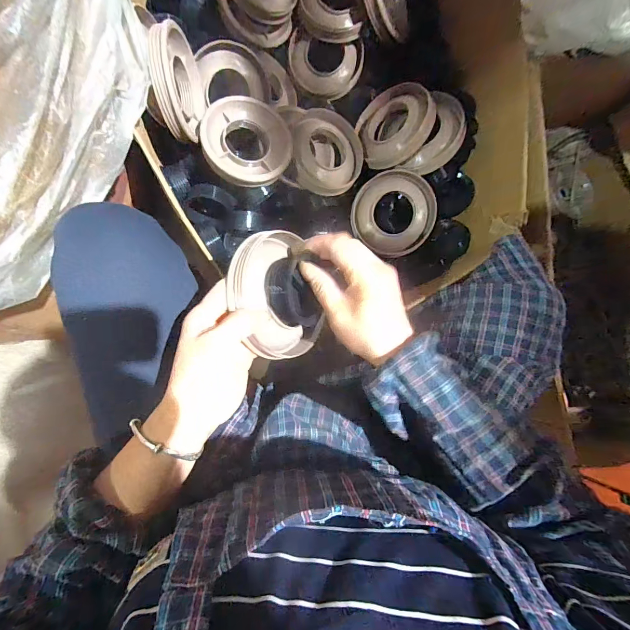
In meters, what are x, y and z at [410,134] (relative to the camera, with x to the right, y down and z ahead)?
(0.140, -0.270, 0.579)

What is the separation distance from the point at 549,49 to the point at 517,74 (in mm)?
39

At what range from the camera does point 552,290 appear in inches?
16.73

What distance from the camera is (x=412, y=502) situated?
0.726 ft

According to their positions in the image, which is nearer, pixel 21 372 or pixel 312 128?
pixel 312 128

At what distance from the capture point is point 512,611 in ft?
0.588

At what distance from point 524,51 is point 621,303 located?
23.45 inches

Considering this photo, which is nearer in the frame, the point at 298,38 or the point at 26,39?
the point at 26,39

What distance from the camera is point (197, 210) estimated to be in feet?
1.728

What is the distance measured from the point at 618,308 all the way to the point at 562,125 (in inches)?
16.64

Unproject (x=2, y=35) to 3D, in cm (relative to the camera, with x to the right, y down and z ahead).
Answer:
(-19.9, -17.6, 22.1)

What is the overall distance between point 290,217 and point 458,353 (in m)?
0.340

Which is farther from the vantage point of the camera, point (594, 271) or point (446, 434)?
point (594, 271)

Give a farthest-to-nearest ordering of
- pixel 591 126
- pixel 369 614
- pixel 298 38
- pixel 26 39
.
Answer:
pixel 591 126 → pixel 298 38 → pixel 26 39 → pixel 369 614

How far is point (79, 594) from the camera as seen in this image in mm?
218

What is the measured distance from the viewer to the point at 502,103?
57.2cm

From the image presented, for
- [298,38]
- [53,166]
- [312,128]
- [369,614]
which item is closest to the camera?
[369,614]

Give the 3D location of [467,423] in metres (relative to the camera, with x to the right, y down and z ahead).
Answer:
(0.131, 0.097, 0.314)

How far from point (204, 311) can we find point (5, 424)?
27.62 inches

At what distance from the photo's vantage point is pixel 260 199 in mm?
540

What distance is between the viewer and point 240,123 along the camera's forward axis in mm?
518

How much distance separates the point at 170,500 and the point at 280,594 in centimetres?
13.5

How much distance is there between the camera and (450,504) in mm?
241
